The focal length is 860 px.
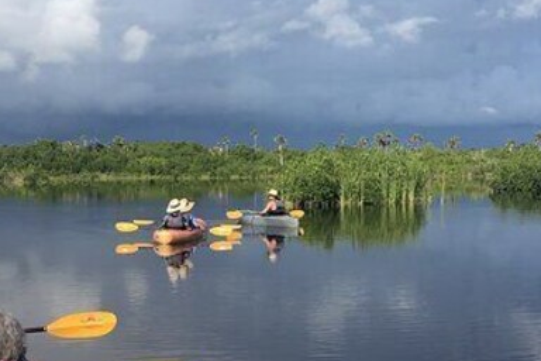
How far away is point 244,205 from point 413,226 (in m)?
16.3

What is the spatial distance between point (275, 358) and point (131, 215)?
2819cm

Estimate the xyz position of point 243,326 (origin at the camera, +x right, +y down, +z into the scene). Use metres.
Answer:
(-0.47, 2.49, 14.57)

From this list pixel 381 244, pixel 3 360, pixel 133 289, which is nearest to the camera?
pixel 3 360

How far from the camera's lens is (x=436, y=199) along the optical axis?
5145 centimetres

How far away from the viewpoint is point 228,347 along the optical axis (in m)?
13.0

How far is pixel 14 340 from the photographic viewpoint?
6.40 metres

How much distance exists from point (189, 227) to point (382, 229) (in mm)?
8507

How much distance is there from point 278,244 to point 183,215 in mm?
3088

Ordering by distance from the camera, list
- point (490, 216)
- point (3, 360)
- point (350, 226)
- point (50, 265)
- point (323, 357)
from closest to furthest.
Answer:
point (3, 360), point (323, 357), point (50, 265), point (350, 226), point (490, 216)

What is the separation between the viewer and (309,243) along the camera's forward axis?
2710cm

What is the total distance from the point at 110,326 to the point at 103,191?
57713 mm

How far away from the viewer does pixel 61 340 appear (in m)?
13.0

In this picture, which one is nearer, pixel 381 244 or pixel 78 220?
pixel 381 244

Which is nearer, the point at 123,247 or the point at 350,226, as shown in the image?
the point at 123,247

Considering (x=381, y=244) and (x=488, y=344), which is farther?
(x=381, y=244)

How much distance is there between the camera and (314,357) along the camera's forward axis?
12.4 m

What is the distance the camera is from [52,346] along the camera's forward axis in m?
12.7

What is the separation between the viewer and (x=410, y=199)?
42469 millimetres

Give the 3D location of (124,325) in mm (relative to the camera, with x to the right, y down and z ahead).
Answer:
(-2491, 2468, 14545)

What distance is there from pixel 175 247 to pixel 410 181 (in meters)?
19.8

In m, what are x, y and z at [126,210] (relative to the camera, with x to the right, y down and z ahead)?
(-7.25, 1.53, 42.89)

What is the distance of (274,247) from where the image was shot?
26.1m
